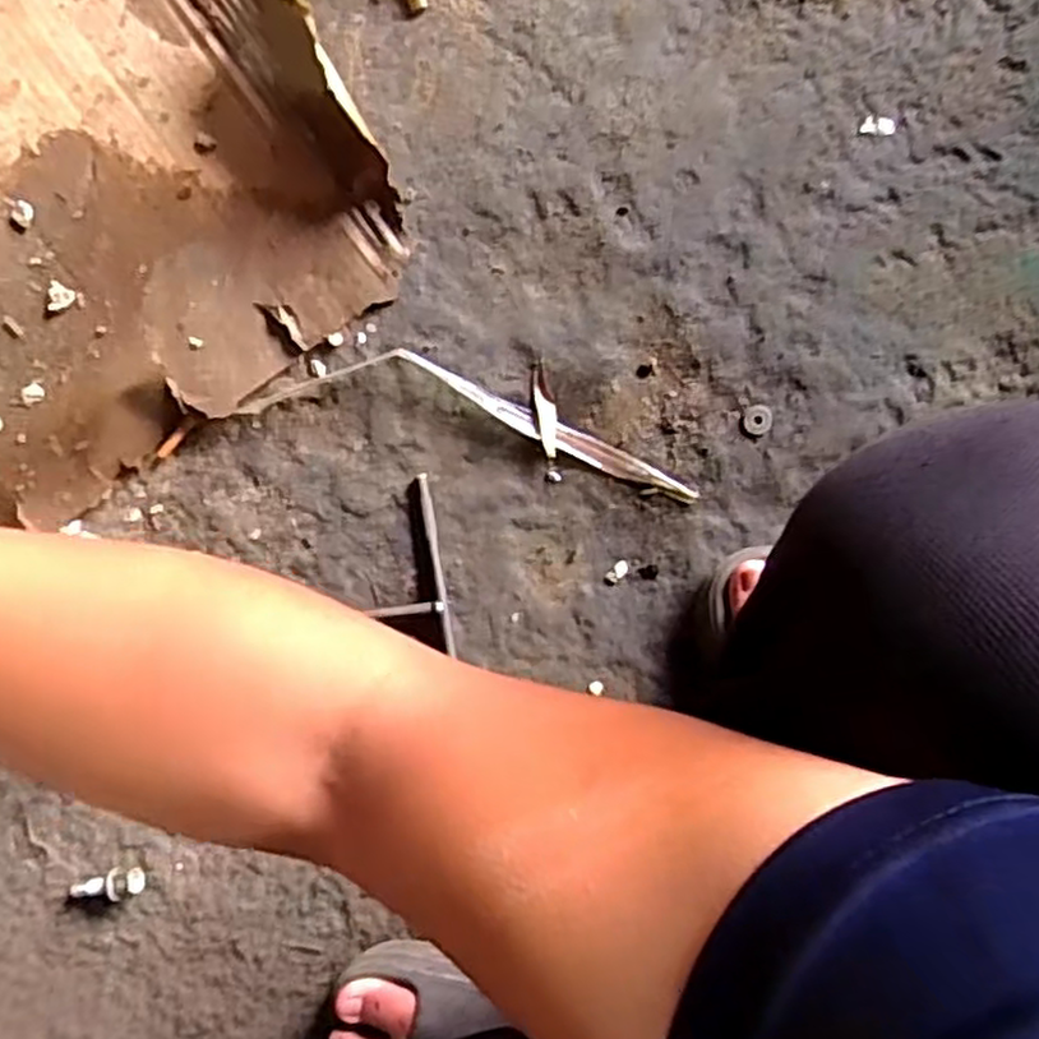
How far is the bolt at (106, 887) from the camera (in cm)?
61.5
